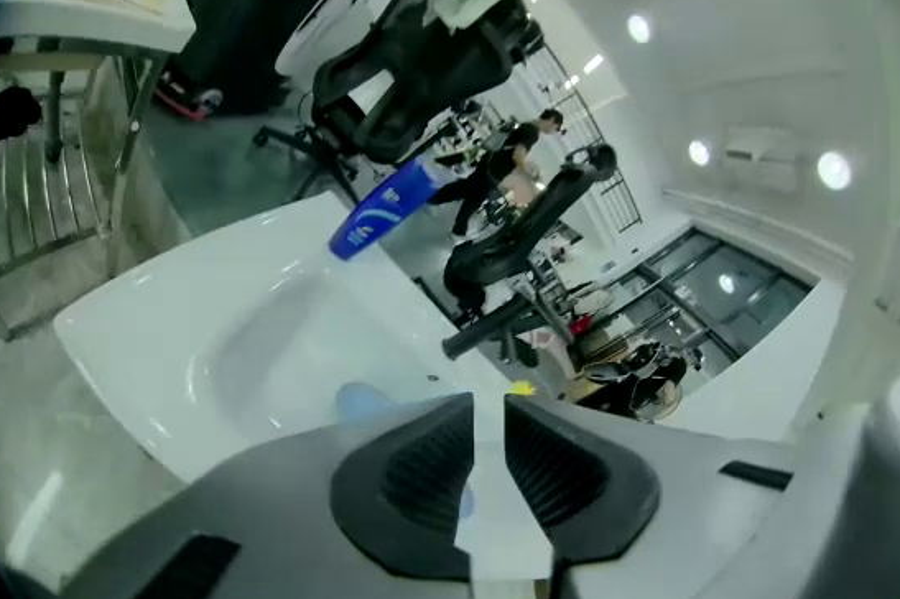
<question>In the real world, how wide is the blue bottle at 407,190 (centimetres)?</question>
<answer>5.1 centimetres</answer>
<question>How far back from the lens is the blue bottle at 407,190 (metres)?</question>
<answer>About 0.293 metres.</answer>
